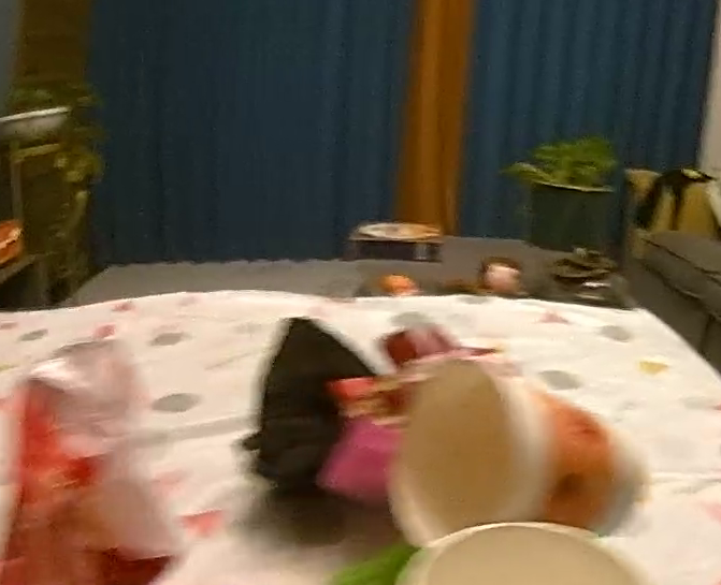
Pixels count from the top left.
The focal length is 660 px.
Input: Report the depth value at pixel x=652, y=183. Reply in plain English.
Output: The depth is 2.54 meters.
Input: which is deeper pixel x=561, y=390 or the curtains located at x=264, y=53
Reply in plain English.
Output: The curtains located at x=264, y=53, it's more distant.
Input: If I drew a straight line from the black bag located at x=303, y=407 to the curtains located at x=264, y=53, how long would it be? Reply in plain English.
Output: Roughly 3.04 meters.
